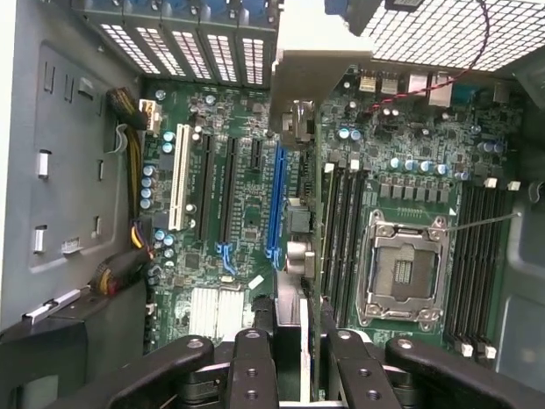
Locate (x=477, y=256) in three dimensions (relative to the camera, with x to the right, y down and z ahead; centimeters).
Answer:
(18.0, 4.6, 30.1)

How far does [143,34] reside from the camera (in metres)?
0.203

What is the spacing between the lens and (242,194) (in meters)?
0.294

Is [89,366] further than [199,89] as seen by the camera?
No

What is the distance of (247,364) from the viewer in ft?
0.289

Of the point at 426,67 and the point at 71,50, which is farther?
the point at 426,67

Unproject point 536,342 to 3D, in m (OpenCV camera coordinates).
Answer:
(0.206, 0.108, 0.265)

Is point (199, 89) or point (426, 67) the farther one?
point (199, 89)

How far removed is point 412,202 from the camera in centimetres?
29.8

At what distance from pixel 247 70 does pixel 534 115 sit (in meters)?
0.240

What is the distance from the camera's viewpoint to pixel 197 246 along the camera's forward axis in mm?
293

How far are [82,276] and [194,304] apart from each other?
0.099m

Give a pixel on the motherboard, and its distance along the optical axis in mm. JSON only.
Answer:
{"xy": [238, 169], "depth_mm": 293}

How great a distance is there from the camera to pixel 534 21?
17.1 centimetres

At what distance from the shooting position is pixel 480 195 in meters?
0.295

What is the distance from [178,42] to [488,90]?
0.248m

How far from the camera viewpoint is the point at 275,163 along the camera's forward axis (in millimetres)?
293

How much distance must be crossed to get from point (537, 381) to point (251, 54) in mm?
320
